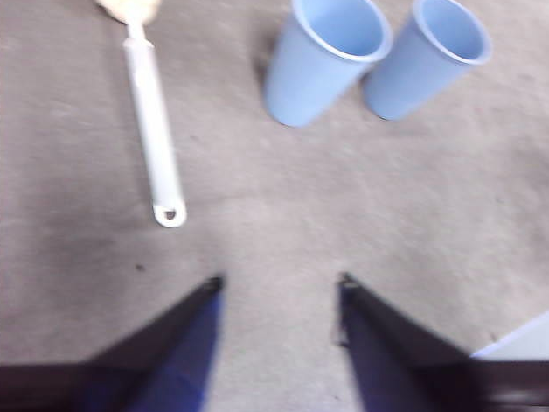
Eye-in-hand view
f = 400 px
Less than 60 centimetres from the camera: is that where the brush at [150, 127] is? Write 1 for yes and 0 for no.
1
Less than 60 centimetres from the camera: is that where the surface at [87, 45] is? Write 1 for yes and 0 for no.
1
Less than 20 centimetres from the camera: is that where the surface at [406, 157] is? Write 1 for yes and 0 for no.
0
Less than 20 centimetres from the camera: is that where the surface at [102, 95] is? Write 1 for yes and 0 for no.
0
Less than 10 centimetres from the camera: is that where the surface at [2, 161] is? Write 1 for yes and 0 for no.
0
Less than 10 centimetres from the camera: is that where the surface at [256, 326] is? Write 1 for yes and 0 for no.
0
